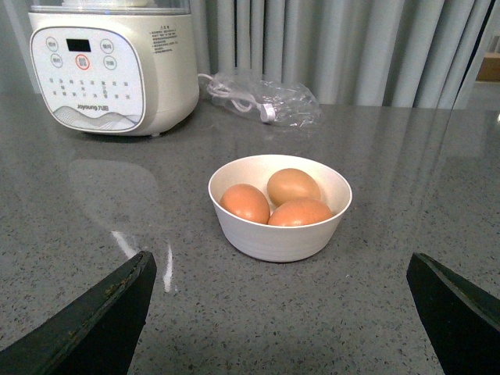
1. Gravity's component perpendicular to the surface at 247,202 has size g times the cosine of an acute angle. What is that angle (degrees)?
about 13 deg
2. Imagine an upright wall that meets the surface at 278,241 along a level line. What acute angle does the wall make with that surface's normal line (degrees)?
about 75 deg
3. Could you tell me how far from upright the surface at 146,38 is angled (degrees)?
about 12 deg
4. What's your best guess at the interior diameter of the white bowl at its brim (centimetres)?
about 11.1 cm
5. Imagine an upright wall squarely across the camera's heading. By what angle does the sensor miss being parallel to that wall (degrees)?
about 30 deg
